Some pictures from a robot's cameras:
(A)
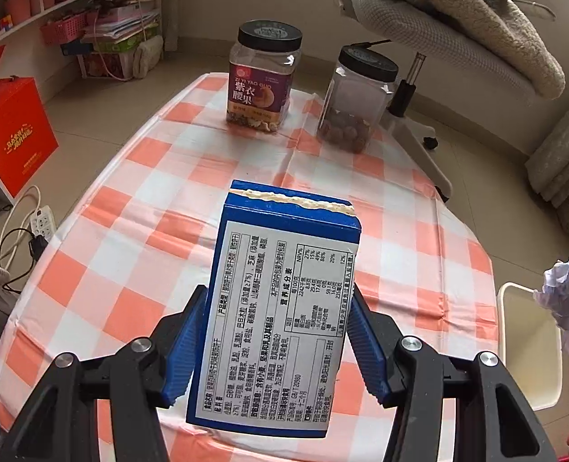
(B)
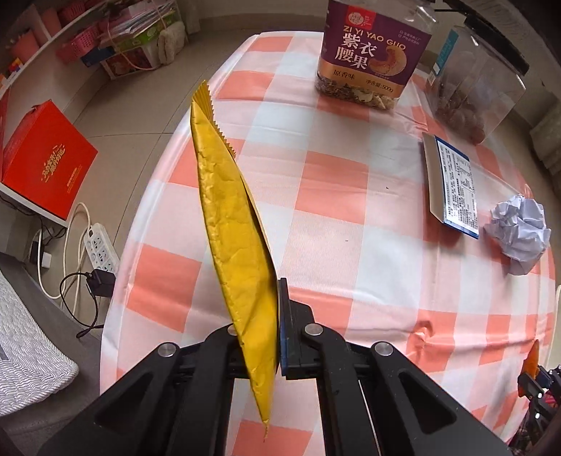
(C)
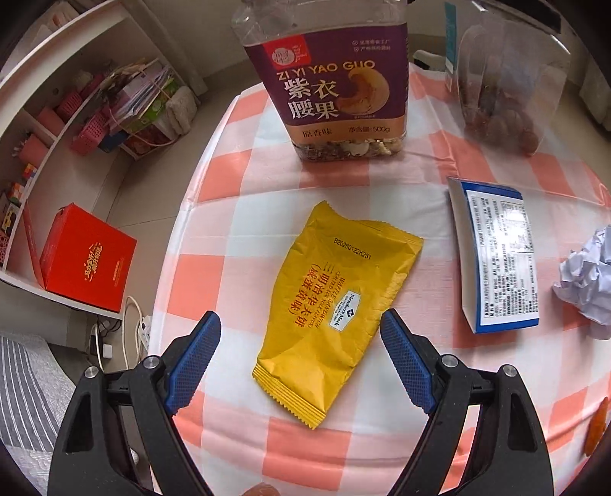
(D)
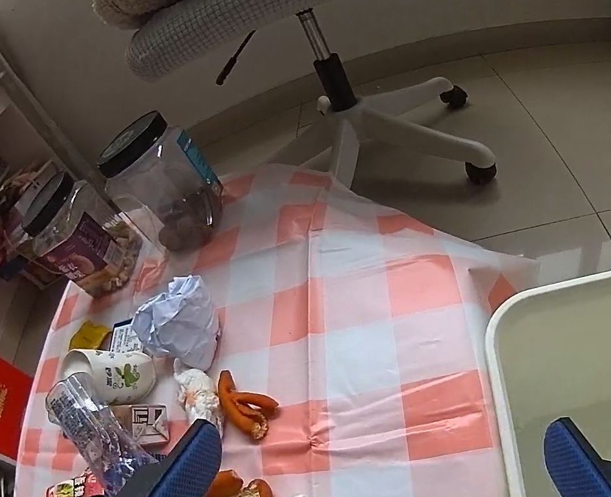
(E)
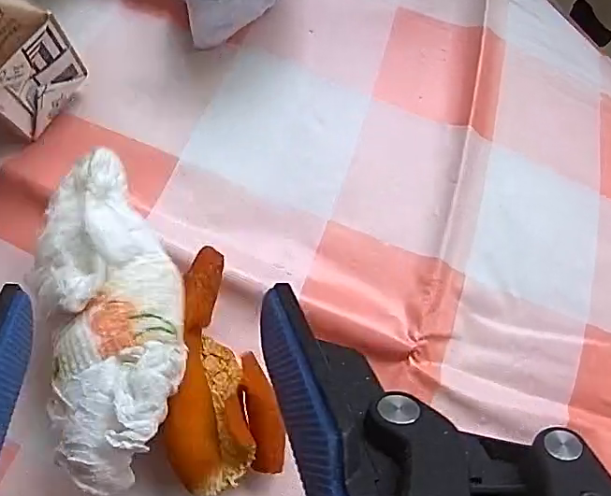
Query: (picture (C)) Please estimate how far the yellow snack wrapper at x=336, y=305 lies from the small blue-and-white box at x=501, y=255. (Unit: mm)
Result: 104
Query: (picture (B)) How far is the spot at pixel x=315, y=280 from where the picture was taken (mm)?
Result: 152
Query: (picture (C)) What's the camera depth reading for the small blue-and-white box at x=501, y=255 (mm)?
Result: 99
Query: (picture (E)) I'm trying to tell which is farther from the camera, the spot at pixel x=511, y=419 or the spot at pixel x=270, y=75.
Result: spot at pixel x=270, y=75
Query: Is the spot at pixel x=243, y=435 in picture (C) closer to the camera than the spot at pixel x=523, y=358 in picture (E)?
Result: Yep.
